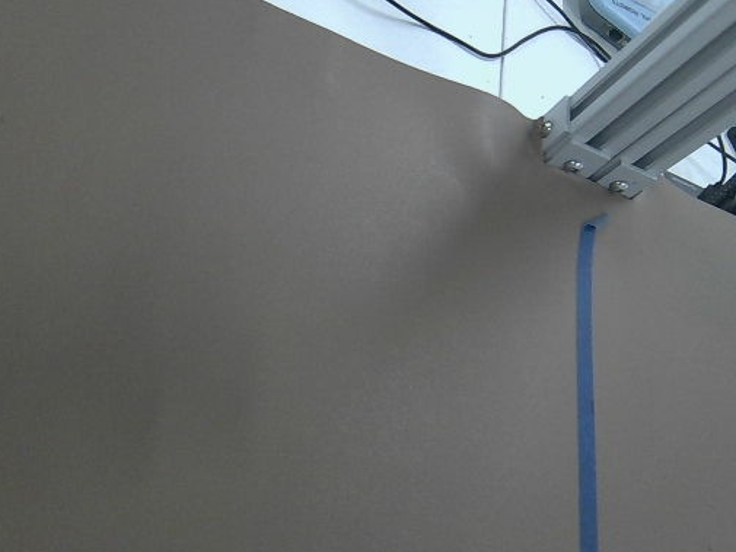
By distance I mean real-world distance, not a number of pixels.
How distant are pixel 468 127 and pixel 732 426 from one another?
215mm

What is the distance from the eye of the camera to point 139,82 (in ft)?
0.956

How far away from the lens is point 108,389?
0.779 feet

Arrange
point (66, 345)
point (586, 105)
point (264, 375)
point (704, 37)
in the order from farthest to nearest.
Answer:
point (586, 105)
point (704, 37)
point (264, 375)
point (66, 345)

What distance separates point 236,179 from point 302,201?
3.0 centimetres

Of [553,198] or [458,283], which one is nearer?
[458,283]

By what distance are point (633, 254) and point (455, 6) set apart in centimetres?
30.2

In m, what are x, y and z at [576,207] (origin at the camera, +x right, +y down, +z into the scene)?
(0.116, -0.038, 0.375)

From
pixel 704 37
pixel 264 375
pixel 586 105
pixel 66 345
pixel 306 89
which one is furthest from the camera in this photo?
pixel 586 105

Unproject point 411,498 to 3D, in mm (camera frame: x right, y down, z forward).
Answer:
(17, 88, 267)

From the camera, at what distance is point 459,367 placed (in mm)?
301

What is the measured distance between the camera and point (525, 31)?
603mm

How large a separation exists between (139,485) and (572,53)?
54.6 centimetres

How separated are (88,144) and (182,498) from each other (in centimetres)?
14.1

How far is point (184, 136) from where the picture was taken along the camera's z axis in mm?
290

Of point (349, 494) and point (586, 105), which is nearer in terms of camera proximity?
point (349, 494)

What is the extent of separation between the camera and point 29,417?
0.224 m

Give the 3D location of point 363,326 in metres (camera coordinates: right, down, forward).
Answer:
(-0.002, 0.022, 0.289)

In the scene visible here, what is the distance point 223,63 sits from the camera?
0.314 metres

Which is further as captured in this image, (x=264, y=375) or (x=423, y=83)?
(x=423, y=83)

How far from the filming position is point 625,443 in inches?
12.74

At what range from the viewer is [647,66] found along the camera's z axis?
31.0 cm

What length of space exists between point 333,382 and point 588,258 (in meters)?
0.169
